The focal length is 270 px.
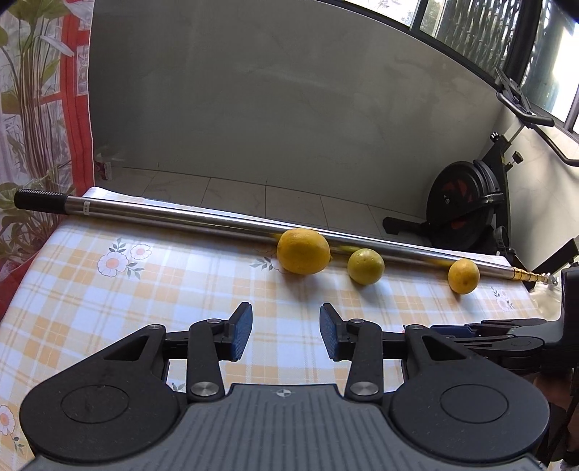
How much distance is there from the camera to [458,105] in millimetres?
1083

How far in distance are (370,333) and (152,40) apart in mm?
1366

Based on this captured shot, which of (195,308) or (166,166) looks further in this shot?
(166,166)

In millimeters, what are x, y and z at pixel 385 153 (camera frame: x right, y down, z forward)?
(531, -477, 1298)

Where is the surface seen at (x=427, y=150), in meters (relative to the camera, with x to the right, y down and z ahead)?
(0.782, -0.515, 1.276)

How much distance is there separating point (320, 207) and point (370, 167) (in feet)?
1.15

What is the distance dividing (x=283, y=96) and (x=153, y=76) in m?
0.63

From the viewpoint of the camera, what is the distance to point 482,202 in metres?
0.94

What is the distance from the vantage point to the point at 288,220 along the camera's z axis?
1250 millimetres

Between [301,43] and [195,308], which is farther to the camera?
[301,43]

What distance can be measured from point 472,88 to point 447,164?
492 mm

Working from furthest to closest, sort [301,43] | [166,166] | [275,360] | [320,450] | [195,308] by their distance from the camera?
[166,166] → [301,43] → [195,308] → [275,360] → [320,450]

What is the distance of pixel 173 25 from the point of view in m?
0.82

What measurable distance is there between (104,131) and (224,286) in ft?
4.44

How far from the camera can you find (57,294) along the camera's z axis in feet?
0.71

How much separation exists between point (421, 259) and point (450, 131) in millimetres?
1236

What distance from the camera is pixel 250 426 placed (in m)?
0.05

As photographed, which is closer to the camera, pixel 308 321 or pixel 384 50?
pixel 308 321

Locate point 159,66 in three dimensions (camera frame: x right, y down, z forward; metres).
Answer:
(-0.571, -0.815, 0.945)

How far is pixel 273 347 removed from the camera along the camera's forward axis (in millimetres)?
251

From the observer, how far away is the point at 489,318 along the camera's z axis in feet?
1.14

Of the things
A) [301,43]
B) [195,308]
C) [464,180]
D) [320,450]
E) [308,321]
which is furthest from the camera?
[464,180]

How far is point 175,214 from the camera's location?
32.5 centimetres
